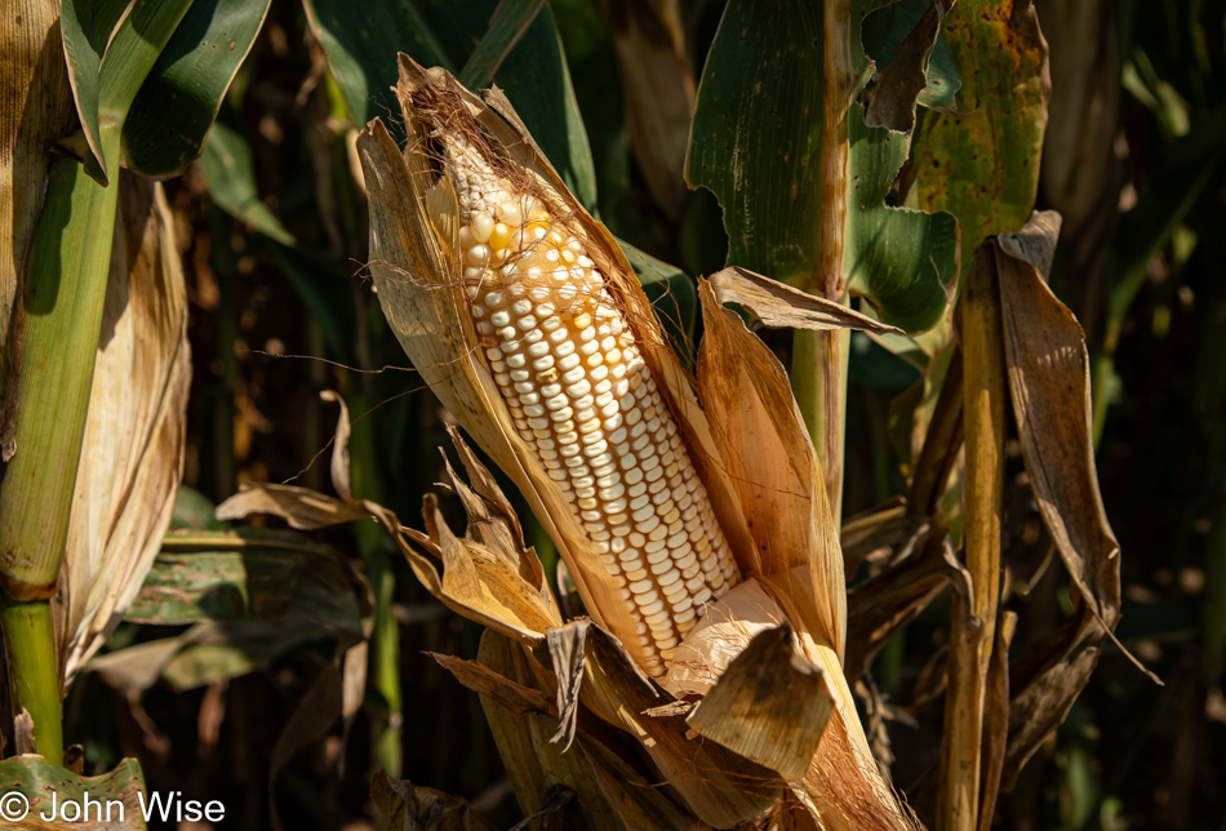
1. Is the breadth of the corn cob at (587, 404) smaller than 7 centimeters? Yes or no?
Yes.
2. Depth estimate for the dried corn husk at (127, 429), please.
43.8 centimeters.
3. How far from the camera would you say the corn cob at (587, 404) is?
33.8 centimeters.
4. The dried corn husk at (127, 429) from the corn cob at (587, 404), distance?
19.9 centimeters.
